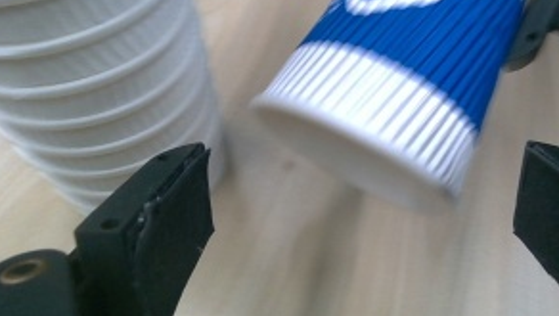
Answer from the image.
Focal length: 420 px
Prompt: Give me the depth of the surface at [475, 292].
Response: 17.6 centimeters.

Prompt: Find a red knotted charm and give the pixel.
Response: I can't spot any red knotted charm.

